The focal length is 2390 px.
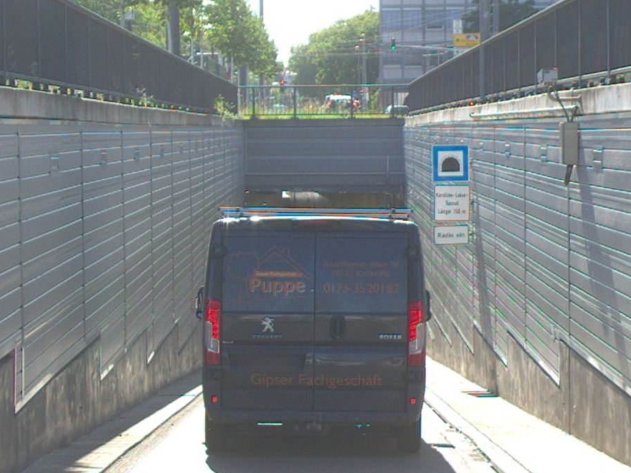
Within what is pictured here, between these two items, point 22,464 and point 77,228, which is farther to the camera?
point 77,228

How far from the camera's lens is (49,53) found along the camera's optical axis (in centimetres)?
2151

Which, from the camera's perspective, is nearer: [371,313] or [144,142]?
[371,313]

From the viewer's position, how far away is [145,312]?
2899cm

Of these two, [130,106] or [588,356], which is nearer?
[588,356]

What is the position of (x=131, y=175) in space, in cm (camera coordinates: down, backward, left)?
(-68, -2718, 209)

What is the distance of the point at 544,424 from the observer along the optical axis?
89.5 ft

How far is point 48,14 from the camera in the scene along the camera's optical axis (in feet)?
70.8

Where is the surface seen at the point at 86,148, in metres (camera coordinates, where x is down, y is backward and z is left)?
(-0.81, -22.11, 2.12)

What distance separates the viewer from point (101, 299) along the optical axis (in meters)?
23.6

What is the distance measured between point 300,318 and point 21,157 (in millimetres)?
3997

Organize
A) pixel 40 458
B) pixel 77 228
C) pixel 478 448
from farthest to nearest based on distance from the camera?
pixel 478 448 → pixel 77 228 → pixel 40 458

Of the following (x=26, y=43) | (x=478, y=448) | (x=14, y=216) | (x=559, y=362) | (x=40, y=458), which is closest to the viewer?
(x=14, y=216)

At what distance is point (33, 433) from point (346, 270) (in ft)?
12.2

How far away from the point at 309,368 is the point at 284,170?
53.2 m

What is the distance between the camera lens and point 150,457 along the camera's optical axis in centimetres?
2183

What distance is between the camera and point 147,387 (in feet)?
95.2

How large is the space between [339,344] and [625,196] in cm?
282

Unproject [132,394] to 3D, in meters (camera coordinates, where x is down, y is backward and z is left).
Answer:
(1.78, -27.03, 2.08)

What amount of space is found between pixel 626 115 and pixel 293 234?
314 cm

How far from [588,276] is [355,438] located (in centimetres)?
372

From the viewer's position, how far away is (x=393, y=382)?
2091cm

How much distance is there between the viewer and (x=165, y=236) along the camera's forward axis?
107 feet
